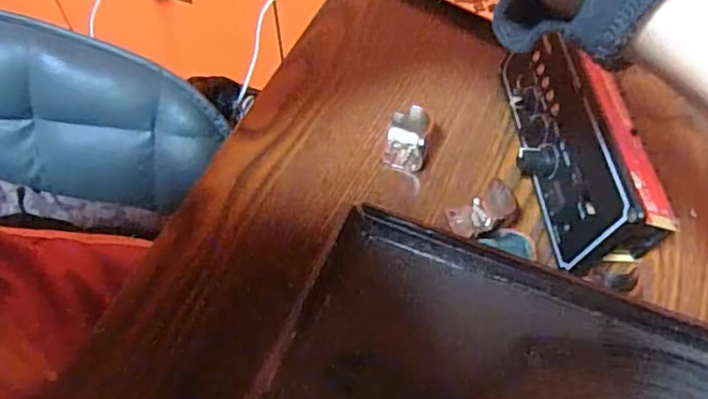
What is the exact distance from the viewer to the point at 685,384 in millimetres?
195

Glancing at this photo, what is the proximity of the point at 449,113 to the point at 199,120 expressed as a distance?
1.164 feet

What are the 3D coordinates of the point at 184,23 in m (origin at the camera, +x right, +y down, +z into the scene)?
(-0.265, -0.274, 0.951)

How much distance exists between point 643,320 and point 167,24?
907mm

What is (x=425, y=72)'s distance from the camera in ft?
1.304

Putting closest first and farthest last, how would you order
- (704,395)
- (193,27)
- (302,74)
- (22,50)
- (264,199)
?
(704,395) → (264,199) → (302,74) → (22,50) → (193,27)

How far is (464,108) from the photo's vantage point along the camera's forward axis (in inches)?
14.80

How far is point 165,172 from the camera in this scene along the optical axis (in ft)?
2.153

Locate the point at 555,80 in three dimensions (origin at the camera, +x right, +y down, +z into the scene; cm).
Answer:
(10.9, -6.4, 32.9)

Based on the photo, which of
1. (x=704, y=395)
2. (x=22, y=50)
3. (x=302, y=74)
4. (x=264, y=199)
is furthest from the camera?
(x=22, y=50)

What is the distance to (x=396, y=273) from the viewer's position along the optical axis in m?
0.221

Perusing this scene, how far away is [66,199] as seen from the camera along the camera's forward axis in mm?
650

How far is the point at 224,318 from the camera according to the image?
1.001 feet

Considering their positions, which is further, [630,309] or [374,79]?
[374,79]

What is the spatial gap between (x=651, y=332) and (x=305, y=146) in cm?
22.0

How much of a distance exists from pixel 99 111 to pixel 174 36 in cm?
37.7

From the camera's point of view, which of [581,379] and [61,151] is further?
[61,151]

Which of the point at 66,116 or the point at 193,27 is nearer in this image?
the point at 66,116

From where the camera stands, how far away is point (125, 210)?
656mm

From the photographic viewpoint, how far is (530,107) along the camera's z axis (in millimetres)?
345

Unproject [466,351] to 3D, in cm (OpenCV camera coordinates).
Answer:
(3.8, 5.1, 20.4)

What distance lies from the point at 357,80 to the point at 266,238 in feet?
0.414

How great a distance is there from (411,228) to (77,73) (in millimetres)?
523
